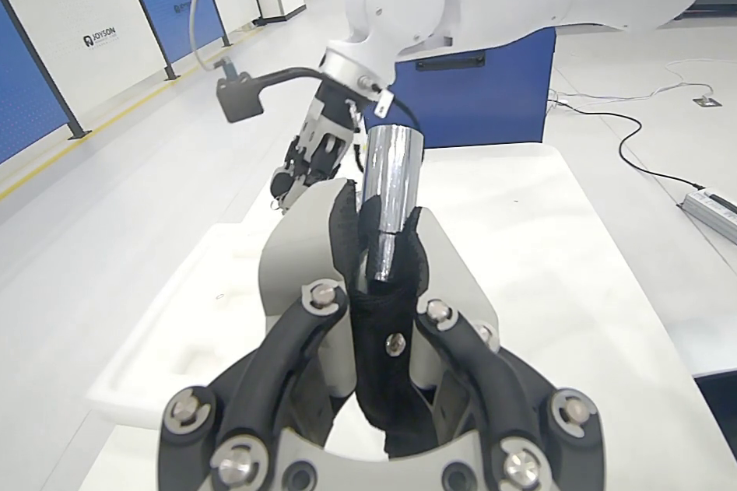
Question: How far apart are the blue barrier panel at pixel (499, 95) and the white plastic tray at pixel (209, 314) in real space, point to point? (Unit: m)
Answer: 0.670 metres

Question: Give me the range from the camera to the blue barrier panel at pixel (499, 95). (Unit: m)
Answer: 0.772 metres

